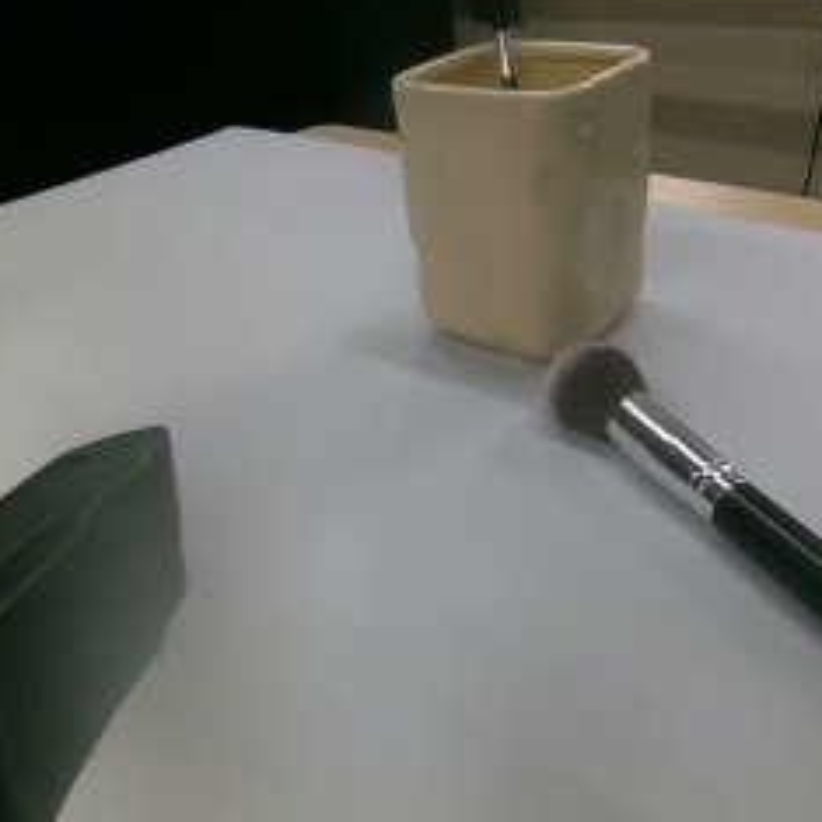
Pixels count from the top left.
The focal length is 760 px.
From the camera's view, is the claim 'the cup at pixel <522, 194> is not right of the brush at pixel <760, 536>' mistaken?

no

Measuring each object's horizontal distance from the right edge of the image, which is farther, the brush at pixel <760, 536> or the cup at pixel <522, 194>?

the cup

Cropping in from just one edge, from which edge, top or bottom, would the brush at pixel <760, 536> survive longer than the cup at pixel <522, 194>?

top

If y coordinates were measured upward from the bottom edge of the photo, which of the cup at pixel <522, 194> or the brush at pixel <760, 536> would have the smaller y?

the brush

